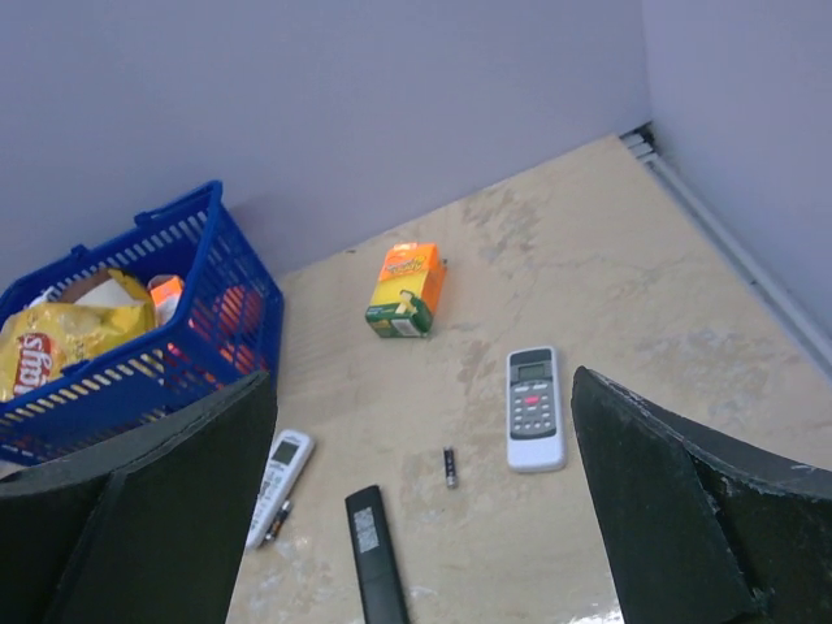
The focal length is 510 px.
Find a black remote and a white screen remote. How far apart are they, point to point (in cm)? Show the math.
Black remote: pixel (380, 584), depth ≈ 45.7 cm
White screen remote: pixel (536, 434), depth ≈ 48.1 cm
Offset across the image ≈ 19.4 cm
Depth offset = 48.1 - 45.7 = 2.4 cm
Straight-line distance = √(offset across the image² + depth offset²) = √(19.4² + 2.4²) = 19.5 cm
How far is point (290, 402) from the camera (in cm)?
66.3
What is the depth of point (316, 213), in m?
0.782
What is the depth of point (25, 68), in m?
0.592
